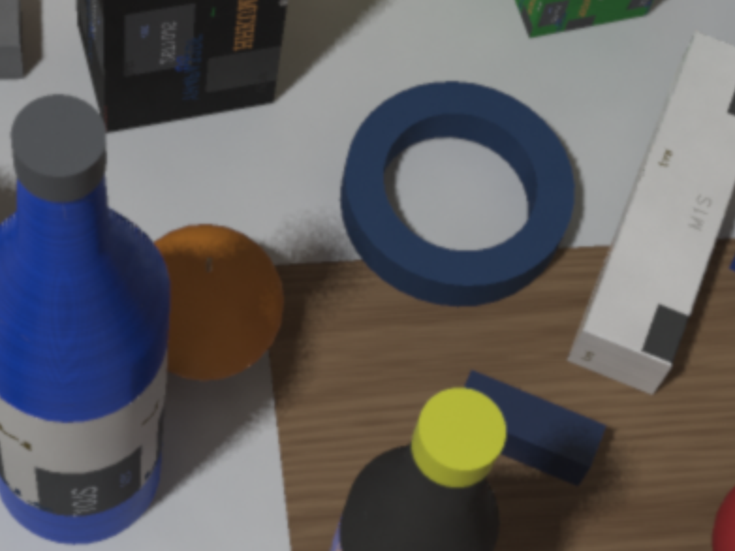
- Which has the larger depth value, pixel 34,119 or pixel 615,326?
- pixel 615,326
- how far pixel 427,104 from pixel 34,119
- 37.1 centimeters
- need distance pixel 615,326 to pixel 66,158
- 36.5 centimeters
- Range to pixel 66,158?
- 59.6 centimeters
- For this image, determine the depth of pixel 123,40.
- 87.4 centimeters
